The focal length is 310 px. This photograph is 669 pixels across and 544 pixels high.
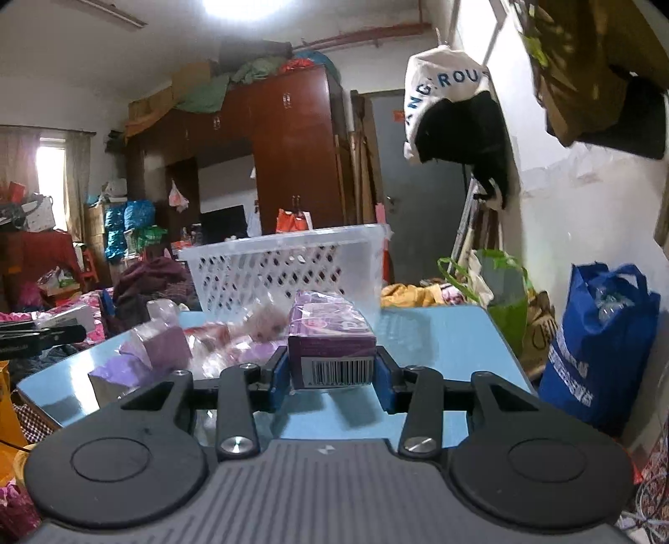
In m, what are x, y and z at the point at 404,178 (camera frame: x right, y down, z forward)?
(0.658, -0.899, 2.656)

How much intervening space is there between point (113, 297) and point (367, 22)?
132.29 inches

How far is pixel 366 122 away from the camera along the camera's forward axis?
109.63 inches

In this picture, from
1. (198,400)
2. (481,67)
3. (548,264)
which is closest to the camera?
(198,400)

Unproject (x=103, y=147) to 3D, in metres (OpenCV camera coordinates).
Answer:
(-3.004, -1.727, 3.025)

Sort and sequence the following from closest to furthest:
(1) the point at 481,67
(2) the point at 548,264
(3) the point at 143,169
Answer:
(2) the point at 548,264 < (1) the point at 481,67 < (3) the point at 143,169

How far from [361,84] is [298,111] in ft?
2.784

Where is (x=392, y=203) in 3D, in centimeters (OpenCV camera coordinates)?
(55.2, -68.5, 273.1)

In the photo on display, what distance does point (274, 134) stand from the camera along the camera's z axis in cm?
255.7

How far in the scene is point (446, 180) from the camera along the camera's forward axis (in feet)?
8.470

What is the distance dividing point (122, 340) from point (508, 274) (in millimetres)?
916

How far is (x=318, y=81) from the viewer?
235.3 cm

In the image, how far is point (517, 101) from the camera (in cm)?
90.4

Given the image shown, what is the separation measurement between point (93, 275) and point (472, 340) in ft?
12.568

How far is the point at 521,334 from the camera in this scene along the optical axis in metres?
0.764

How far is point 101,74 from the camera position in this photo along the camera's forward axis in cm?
238.8

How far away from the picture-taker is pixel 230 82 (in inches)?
100.29

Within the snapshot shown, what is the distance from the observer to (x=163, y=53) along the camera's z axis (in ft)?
8.108

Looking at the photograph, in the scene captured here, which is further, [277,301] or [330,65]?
[330,65]

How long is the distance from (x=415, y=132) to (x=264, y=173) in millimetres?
1766

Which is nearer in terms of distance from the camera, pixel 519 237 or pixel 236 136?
pixel 519 237

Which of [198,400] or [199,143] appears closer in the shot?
[198,400]

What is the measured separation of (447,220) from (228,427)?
2847 millimetres
